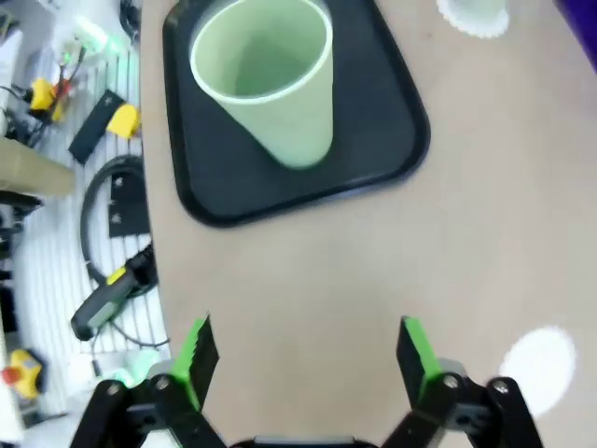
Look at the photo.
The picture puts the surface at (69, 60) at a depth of 21 inches.
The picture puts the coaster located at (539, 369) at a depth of 11 inches.
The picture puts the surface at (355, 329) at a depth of 12 inches.
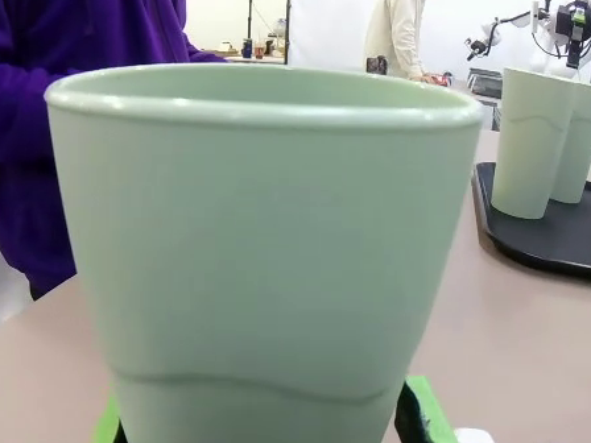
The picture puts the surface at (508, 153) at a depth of 19 inches.
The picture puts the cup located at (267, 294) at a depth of 3 inches.
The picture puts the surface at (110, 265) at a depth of 3 inches.
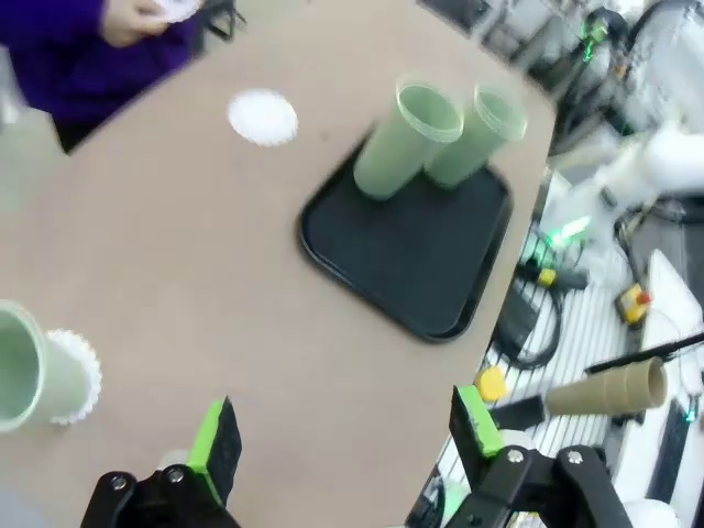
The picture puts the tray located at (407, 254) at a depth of 21 inches.
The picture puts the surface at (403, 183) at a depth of 20 inches.
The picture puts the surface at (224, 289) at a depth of 17 inches.
